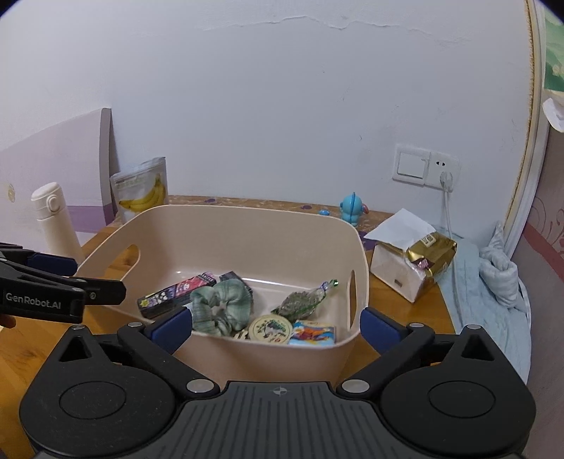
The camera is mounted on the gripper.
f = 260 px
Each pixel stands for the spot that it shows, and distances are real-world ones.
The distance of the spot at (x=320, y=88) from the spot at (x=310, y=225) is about 37.5 cm.
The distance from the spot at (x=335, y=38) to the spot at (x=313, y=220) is 44.5 cm.
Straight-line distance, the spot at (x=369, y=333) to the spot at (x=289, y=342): 15.1 cm.
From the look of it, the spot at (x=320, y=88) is 50.4 cm from the camera.
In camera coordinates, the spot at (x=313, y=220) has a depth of 32.6 cm.
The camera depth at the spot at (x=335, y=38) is 43.2 cm.
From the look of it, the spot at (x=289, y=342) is 25.8 cm from the camera.
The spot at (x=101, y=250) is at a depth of 26.7 cm.
